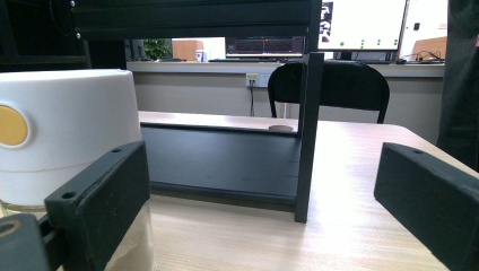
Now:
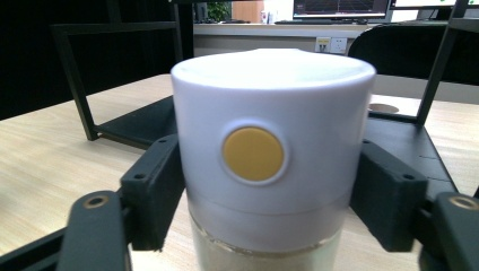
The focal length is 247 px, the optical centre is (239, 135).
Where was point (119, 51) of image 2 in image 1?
hidden
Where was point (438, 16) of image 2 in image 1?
[341, 57]
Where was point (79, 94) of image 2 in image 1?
out of view
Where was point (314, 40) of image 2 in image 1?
[244, 75]
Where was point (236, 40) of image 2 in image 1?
[172, 76]
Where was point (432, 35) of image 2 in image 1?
[331, 68]
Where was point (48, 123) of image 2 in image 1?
out of view
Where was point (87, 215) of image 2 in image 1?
on the gripper
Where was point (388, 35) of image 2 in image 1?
[299, 68]
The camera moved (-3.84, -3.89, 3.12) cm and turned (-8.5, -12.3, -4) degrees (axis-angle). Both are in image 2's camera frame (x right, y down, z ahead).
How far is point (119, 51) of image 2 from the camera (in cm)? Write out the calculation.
In image 1: hidden, so can't triangulate
Depth: about 149.0 cm
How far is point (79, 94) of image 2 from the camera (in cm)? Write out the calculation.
In image 1: out of view, so can't triangulate
Depth: about 28.5 cm
